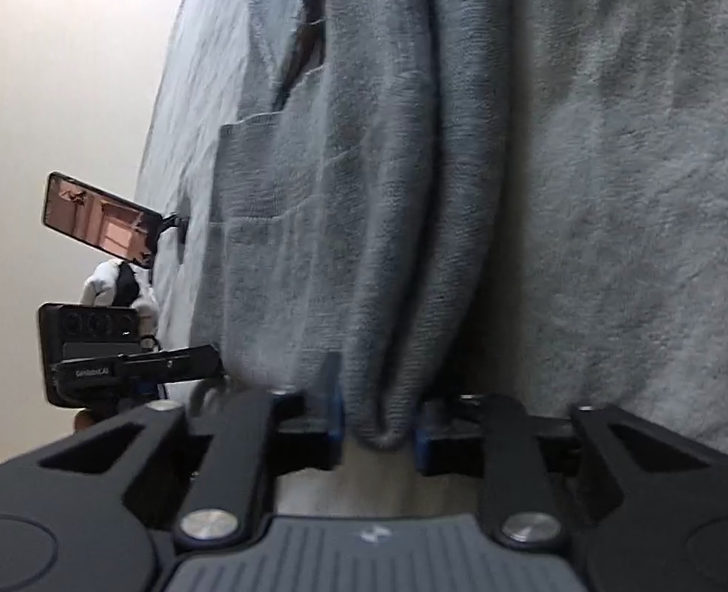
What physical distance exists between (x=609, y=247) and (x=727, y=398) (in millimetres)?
45

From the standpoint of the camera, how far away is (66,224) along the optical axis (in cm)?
62.0

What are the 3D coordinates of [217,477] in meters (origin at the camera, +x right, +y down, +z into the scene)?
(-0.020, 0.026, 0.071)

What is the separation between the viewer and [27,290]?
5.174ft

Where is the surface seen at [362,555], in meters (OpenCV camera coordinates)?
(0.000, 0.030, 0.058)

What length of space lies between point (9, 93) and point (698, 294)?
6.712 feet

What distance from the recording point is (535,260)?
0.136 metres

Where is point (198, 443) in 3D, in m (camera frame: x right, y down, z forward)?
(-0.027, 0.024, 0.084)

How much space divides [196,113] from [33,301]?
4.180 feet

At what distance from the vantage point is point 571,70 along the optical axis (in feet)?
0.412

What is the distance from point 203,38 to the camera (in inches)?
30.37

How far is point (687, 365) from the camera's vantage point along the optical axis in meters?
0.094

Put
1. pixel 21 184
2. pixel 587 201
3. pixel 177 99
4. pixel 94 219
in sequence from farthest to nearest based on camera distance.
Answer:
pixel 21 184, pixel 177 99, pixel 94 219, pixel 587 201

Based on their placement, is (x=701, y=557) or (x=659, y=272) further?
(x=659, y=272)

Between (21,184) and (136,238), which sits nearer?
(136,238)

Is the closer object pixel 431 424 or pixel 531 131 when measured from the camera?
pixel 431 424

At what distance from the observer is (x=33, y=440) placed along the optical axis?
1.573 m

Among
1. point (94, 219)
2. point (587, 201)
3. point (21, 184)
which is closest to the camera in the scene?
point (587, 201)

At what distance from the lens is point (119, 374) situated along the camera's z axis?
375 millimetres

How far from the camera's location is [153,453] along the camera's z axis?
0.247 feet

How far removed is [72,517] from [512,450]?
0.062 m

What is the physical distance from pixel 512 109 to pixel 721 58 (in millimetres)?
65

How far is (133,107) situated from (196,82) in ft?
3.910
